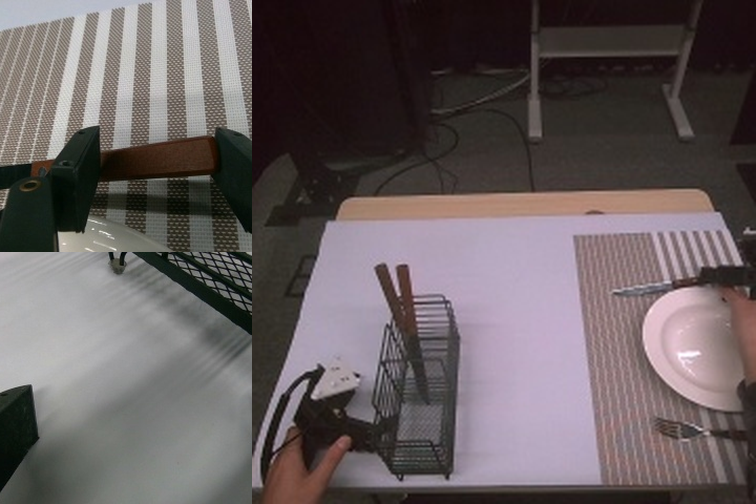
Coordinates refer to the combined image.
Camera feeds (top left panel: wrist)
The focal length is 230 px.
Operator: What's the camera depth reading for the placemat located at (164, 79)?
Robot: 153 mm
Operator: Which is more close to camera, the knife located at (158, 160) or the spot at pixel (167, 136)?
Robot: the knife located at (158, 160)
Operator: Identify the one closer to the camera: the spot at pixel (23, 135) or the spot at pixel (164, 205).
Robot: the spot at pixel (164, 205)
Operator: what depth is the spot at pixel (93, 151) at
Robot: 89 mm
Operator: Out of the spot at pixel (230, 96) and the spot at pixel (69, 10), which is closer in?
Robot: the spot at pixel (230, 96)
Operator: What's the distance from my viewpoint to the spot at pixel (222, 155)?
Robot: 85 mm
